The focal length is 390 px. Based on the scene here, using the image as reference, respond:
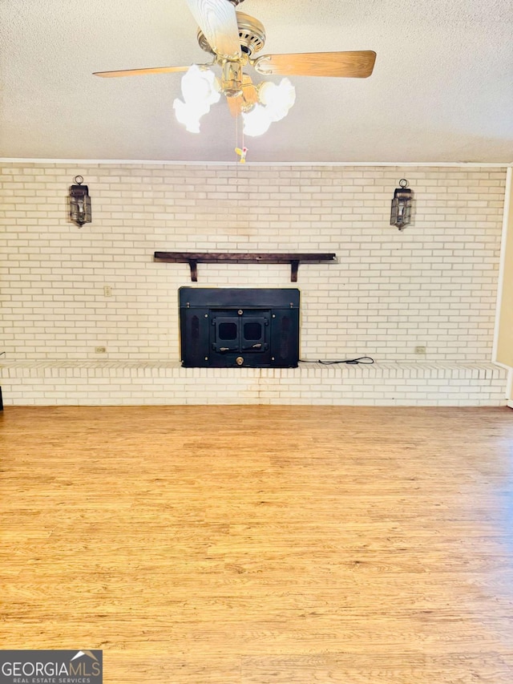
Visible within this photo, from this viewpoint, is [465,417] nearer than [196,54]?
No

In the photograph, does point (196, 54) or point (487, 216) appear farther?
point (487, 216)

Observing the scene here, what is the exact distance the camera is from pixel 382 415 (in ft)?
12.4

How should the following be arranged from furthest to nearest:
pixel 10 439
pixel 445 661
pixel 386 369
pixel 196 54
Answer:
1. pixel 386 369
2. pixel 10 439
3. pixel 196 54
4. pixel 445 661

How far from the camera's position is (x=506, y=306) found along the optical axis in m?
4.08

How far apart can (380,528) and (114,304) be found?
10.9ft

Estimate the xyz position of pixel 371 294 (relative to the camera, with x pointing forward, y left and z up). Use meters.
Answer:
(4.17, -1.24, 0.51)

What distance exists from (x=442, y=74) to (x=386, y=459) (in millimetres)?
2520

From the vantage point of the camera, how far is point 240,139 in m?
3.23

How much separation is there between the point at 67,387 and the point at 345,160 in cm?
365

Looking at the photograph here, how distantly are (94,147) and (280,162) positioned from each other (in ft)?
5.80

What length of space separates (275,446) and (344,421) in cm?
86

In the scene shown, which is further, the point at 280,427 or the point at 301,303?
the point at 301,303

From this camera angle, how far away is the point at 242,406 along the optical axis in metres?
4.02

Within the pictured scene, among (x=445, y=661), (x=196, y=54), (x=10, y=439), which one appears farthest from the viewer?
(x=10, y=439)

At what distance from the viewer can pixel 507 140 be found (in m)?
3.30

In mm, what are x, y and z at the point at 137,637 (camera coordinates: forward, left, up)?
(1469, 451, -1120)

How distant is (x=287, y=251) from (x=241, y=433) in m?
1.97

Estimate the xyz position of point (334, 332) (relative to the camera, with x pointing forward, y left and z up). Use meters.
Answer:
(4.23, -0.85, 0.10)

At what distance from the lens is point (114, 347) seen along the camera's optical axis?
13.8 ft

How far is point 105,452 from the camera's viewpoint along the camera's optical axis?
9.82ft

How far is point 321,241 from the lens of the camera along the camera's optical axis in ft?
13.5

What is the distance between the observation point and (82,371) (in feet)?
13.0
